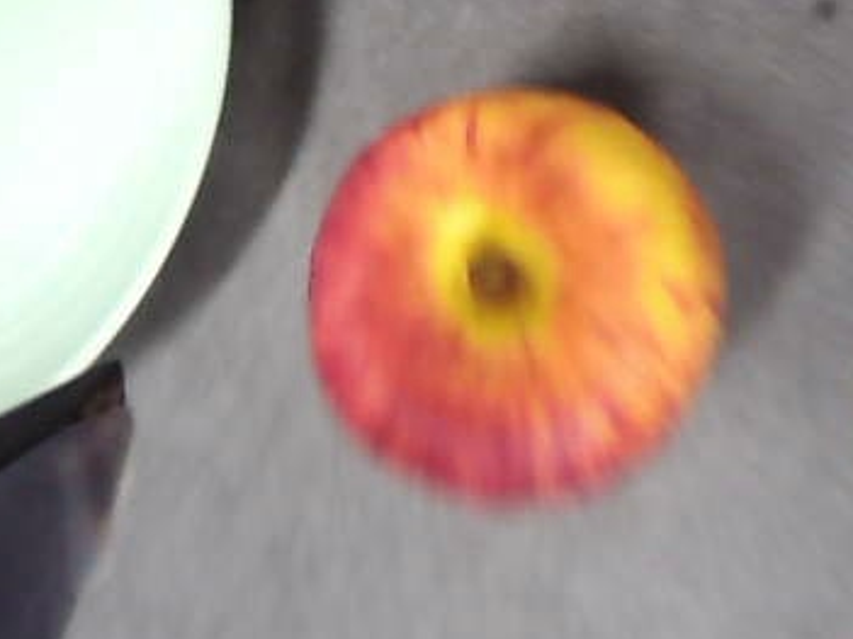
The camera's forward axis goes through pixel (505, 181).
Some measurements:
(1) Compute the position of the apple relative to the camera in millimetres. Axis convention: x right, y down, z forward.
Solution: [2, 17, 175]
